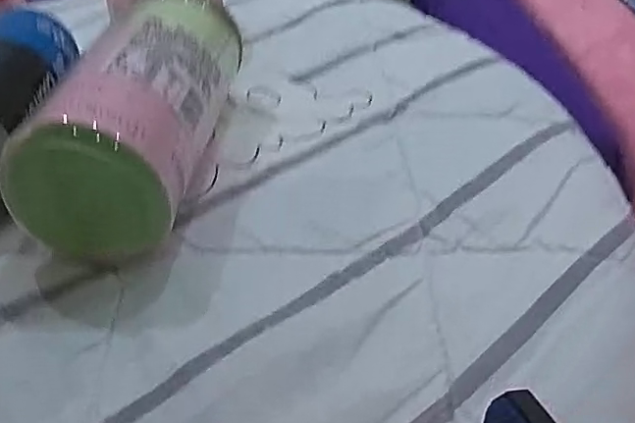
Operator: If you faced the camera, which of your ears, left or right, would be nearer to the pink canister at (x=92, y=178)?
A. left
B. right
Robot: B.
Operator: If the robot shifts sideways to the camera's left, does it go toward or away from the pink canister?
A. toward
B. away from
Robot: A.
